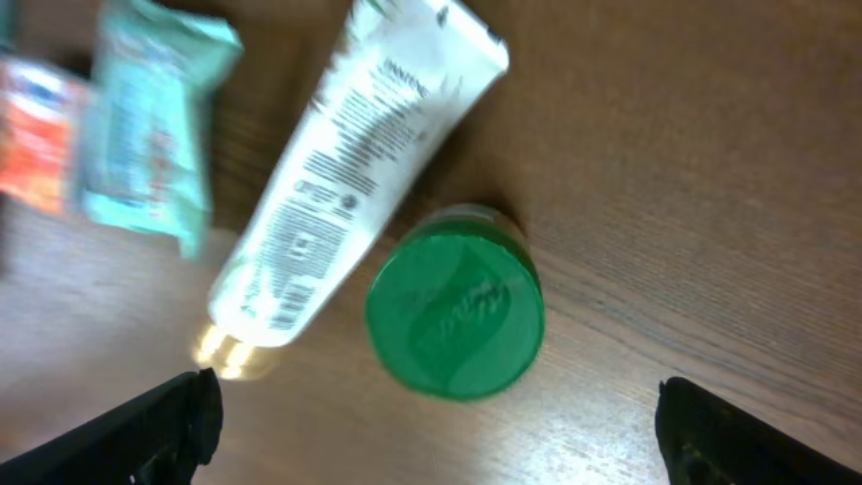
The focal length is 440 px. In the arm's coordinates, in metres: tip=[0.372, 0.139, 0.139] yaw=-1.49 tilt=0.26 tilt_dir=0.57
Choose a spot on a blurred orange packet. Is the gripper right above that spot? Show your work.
Blurred orange packet: pixel (32, 135)
Spot straight below the gripper: (450, 300)
Error right in the picture ~ -0.235 m
Error up in the picture ~ 0.061 m
Picture right, in the arm's axes = (cos(yaw), sin(yaw)) = (cos(-1.49), sin(-1.49)) = (0.081, -0.997)
Picture up, in the arm's axes = (-sin(yaw), cos(yaw)) = (0.997, 0.081)
Move = error right * picture right + error up * picture up = -0.235 * (0.081, -0.997) + 0.061 * (0.997, 0.081) = (0.042, 0.239) m
Goal = tip + move = (0.372, 0.139) + (0.042, 0.239) = (0.414, 0.378) m
Length of the move = sqrt(0.042**2 + 0.239**2) = 0.243 m
Lined up (within 0.02 m)? 0.243 >= 0.02, so no
